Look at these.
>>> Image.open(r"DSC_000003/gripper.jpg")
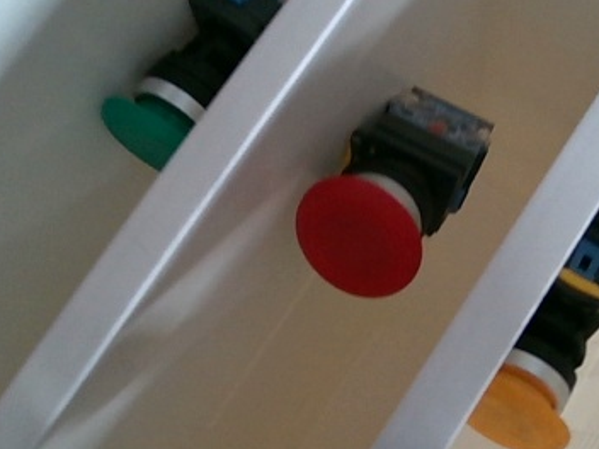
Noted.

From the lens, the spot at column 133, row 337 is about 0.142 m away.
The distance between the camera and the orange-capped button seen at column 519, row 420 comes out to 0.177 m.
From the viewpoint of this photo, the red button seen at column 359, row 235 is 0.182 m away.
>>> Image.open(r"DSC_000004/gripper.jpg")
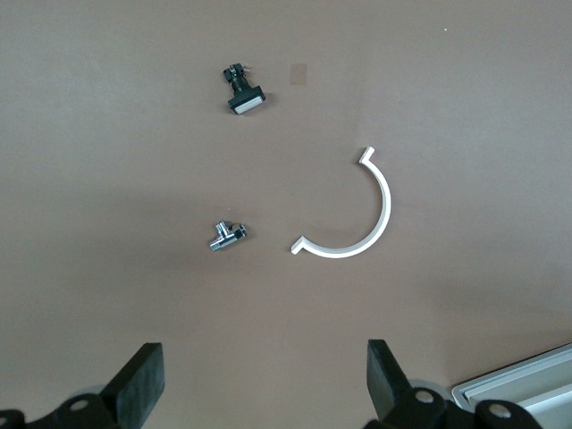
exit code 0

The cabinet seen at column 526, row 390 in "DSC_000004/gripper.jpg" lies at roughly 0.546 m from the camera.
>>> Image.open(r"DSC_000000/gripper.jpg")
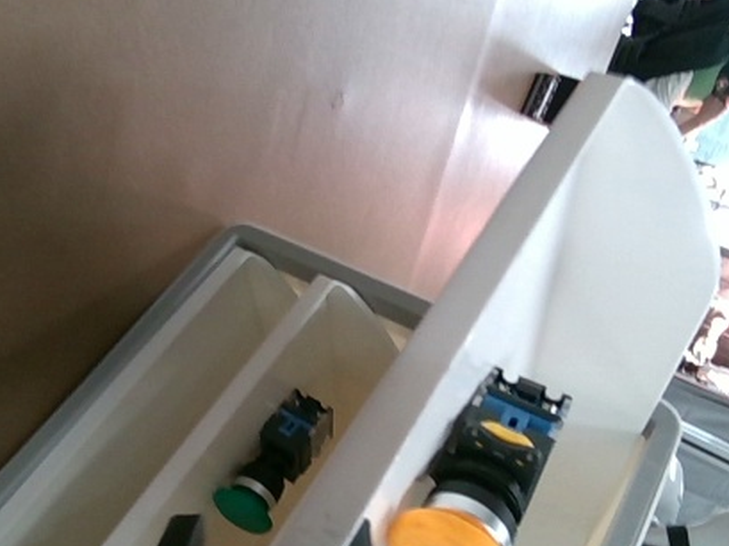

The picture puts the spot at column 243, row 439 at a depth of 0.391 m.
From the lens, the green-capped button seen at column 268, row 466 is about 0.401 m away.
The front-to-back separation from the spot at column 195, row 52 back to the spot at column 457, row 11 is 0.285 m.
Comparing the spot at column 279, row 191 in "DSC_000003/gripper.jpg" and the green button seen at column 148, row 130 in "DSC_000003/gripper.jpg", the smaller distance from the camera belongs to the spot at column 279, row 191 in "DSC_000003/gripper.jpg".
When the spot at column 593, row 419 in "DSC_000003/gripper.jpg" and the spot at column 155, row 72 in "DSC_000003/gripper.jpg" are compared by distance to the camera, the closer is the spot at column 155, row 72 in "DSC_000003/gripper.jpg".
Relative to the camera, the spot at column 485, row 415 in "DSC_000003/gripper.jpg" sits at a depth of 0.180 m.
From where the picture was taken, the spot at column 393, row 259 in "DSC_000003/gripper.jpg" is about 0.183 m away.
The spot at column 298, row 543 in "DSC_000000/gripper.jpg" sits 0.138 m from the camera.
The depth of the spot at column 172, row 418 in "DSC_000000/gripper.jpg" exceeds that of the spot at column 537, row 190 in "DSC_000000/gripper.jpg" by 0.222 m.
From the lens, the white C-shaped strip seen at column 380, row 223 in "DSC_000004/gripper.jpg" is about 0.516 m away.
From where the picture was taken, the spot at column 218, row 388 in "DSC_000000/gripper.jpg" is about 0.437 m away.
